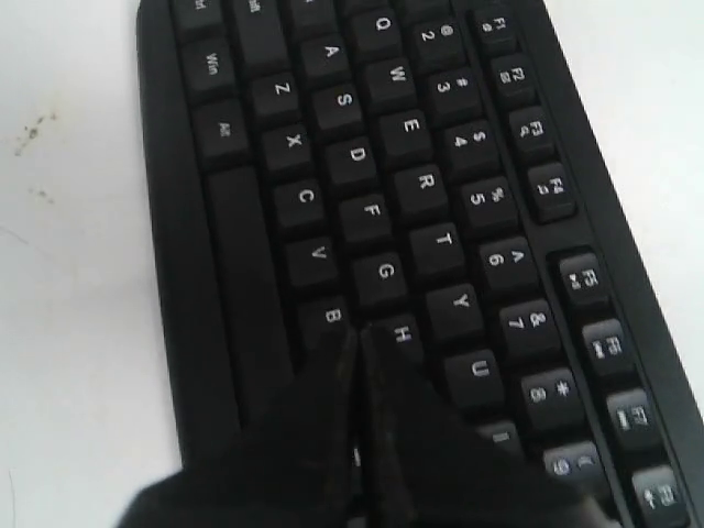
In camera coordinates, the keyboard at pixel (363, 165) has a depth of 171 millimeters.
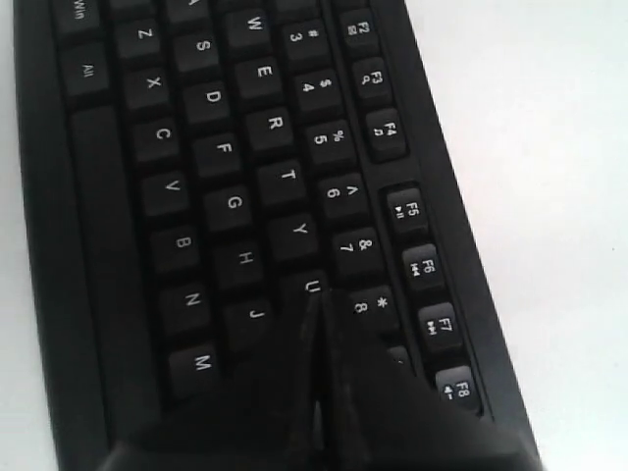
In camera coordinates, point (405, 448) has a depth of 53 millimeters.
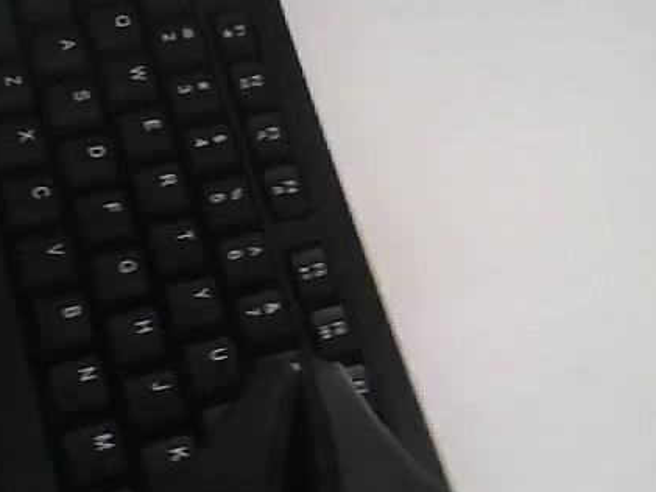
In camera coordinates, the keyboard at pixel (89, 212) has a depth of 230 millimeters.
